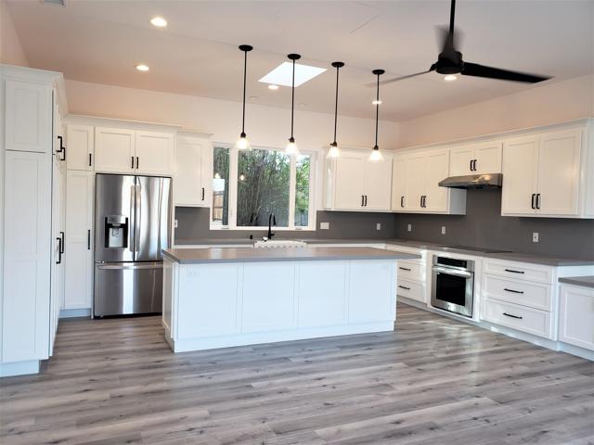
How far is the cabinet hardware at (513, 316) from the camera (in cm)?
512.0
